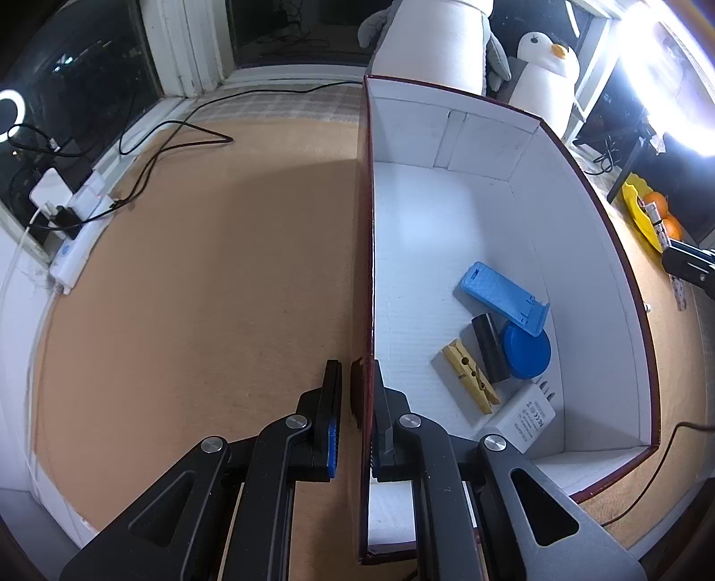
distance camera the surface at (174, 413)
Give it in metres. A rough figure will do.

0.16 metres.

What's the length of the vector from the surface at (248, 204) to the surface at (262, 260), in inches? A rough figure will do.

3 inches.

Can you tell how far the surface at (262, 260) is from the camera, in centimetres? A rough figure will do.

22 centimetres.

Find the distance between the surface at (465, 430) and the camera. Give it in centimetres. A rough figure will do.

17 centimetres.

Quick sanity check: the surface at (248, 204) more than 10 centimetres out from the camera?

Yes.

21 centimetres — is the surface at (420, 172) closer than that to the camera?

No.

